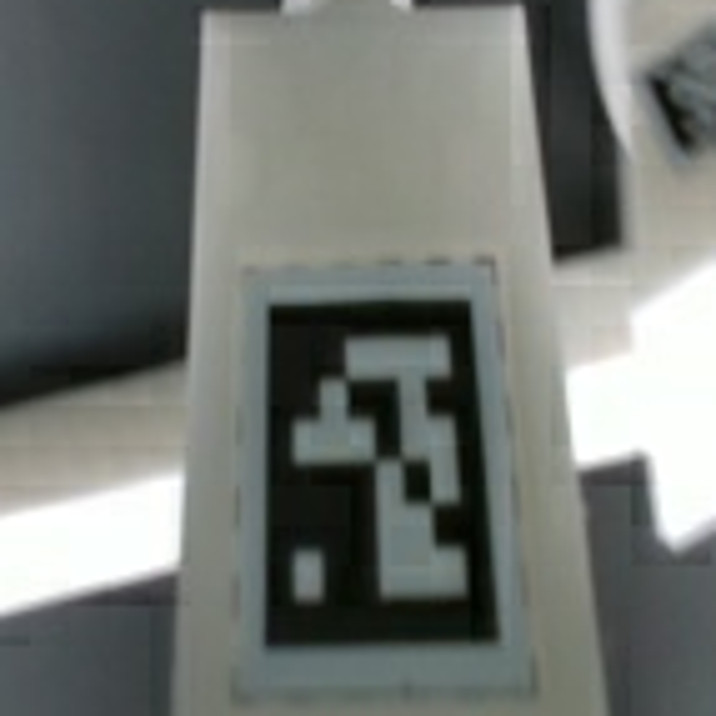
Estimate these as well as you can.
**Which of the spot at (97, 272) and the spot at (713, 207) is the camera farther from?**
the spot at (97, 272)

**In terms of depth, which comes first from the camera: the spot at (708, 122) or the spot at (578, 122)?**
the spot at (708, 122)

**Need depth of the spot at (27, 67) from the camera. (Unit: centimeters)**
20.6 centimetres

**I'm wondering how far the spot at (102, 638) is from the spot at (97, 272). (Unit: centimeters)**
8.6 centimetres

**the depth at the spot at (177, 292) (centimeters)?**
23.3 centimetres

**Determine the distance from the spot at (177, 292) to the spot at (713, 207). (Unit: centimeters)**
14.8 centimetres

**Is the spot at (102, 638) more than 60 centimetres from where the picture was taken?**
no

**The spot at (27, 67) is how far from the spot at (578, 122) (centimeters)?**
14.9 centimetres

